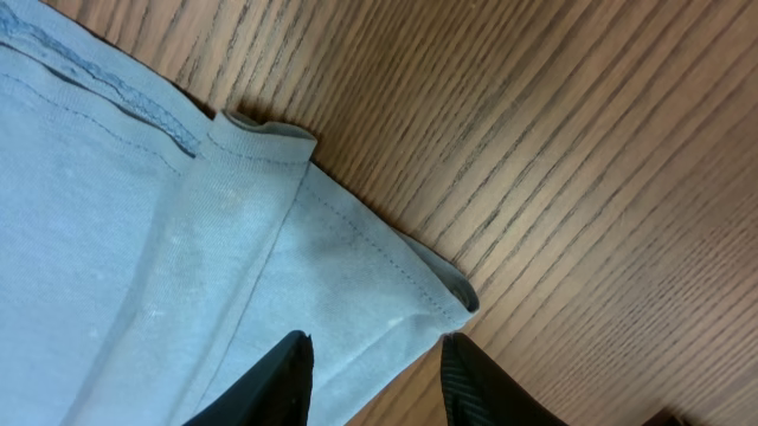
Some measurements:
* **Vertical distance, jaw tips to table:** 0.064 meters
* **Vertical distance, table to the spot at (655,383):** 0.000 meters
